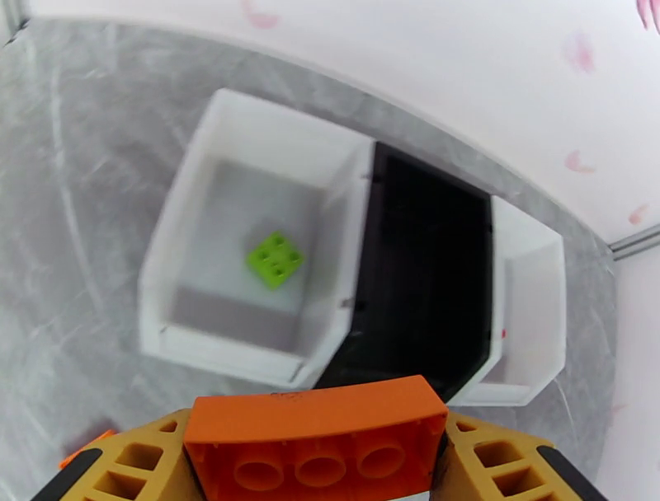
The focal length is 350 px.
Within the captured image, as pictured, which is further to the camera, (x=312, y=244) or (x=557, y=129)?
(x=557, y=129)

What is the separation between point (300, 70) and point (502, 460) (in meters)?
0.384

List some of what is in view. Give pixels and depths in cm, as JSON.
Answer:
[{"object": "black bin", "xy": [430, 177], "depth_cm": 26.0}, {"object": "orange brick", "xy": [313, 425], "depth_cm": 6.6}]

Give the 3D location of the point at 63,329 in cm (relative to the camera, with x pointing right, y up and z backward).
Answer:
(-20.0, -5.3, -20.6)

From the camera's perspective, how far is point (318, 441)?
0.215 feet

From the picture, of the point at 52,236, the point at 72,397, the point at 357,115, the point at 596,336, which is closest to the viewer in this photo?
the point at 72,397

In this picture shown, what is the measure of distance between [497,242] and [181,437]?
272 mm

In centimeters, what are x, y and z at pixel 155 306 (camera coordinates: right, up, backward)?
(-9.5, -2.6, -18.2)

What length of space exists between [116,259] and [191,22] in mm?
294

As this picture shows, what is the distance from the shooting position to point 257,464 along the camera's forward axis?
0.214ft

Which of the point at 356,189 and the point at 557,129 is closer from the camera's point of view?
the point at 356,189

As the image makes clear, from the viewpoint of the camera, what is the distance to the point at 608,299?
0.462m

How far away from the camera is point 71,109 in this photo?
0.244 meters

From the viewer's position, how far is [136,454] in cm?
6.6

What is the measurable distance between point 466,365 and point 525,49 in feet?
1.082

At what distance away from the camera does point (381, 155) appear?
240mm

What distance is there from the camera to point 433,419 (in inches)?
2.72

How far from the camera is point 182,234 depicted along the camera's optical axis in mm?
218
